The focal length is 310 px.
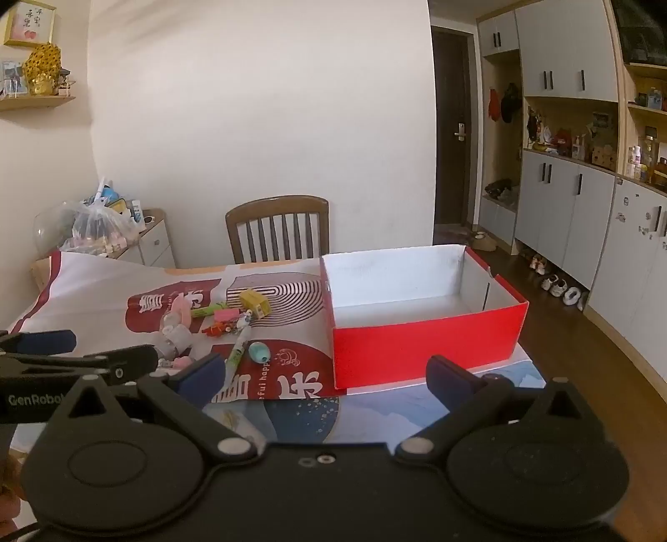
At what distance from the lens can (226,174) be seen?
126.3 cm

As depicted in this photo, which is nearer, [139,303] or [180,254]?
[139,303]

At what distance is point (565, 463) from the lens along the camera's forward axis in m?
0.041

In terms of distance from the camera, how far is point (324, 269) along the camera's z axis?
0.493m

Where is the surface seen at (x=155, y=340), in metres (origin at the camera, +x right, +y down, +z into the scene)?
(-0.317, 0.103, 0.504)

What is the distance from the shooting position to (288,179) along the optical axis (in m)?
1.306

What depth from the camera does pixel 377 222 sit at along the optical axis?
1441 millimetres

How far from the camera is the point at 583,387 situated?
1124mm

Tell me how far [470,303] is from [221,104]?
4.038 ft

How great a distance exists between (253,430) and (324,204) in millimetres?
1100

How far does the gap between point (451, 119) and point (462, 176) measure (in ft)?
2.028

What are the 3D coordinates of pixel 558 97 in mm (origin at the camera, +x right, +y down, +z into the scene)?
(1652, -1337, 1440)

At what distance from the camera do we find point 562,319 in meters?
1.632

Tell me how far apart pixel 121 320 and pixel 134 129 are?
1.050 m

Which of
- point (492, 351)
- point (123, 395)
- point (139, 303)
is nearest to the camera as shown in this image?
point (123, 395)

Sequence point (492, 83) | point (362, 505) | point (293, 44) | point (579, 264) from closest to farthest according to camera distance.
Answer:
point (362, 505) < point (293, 44) < point (579, 264) < point (492, 83)

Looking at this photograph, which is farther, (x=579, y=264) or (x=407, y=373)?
(x=579, y=264)

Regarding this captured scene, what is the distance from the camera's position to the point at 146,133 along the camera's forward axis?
1.119 meters

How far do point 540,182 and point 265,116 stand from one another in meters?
2.067

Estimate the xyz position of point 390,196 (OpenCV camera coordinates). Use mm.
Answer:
(294, -413, 1387)

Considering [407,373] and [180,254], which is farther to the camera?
[180,254]

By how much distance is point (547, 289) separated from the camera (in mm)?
1924

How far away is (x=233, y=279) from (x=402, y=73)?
1.149 meters
